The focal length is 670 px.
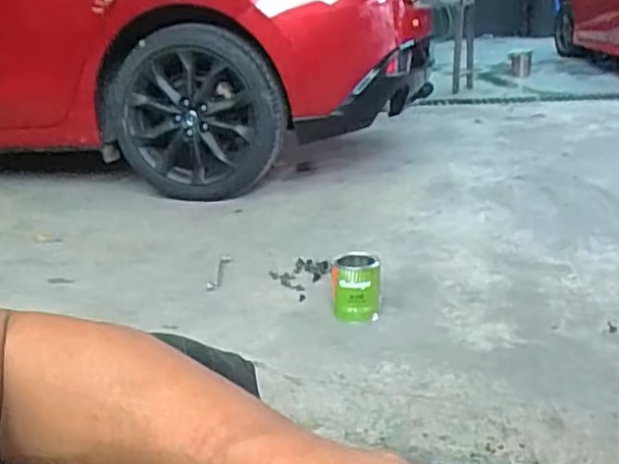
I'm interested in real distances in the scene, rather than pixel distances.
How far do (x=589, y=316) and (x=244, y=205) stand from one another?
148.8 centimetres

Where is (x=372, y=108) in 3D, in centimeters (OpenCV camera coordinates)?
(24.7, -48.2, 264.0)

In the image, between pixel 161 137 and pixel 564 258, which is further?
pixel 161 137

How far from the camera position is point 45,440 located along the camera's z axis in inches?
11.62

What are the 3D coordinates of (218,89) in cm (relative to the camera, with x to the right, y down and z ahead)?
(-36.9, -58.1, 272.7)

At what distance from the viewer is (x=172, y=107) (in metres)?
2.872

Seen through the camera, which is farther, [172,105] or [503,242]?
[172,105]

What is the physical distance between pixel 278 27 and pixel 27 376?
2677 millimetres

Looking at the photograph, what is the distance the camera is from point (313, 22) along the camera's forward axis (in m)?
2.794

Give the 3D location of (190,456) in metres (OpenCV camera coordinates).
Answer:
(-0.045, 0.085, 0.253)

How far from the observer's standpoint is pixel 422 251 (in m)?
2.004

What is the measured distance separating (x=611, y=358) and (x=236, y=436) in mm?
1265

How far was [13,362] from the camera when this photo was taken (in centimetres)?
30.9

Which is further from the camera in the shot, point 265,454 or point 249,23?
point 249,23

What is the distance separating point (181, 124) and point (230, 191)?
349 millimetres

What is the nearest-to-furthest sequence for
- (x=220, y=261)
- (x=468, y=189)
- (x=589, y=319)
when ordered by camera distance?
(x=589, y=319)
(x=220, y=261)
(x=468, y=189)

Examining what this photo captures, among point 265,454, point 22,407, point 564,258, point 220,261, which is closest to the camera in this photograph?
point 265,454

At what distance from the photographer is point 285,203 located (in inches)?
102.48

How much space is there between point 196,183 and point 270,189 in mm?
331

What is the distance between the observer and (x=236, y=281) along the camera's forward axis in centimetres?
177.4

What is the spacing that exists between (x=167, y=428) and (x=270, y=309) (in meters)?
1.401

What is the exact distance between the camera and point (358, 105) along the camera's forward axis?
2.590m

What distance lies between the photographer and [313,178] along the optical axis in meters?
2.955
